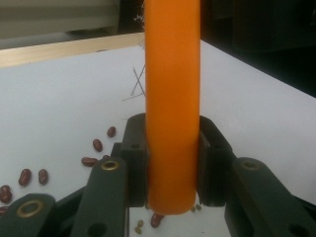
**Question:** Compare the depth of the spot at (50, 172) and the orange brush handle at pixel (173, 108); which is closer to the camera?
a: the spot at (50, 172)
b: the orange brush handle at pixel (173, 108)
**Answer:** b

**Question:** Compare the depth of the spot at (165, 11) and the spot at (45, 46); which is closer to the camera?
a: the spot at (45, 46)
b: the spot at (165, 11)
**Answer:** b

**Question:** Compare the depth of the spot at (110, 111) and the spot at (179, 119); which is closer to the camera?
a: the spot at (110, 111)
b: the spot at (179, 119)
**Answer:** b

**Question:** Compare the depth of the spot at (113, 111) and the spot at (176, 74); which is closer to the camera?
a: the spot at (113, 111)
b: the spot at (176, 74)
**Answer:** b

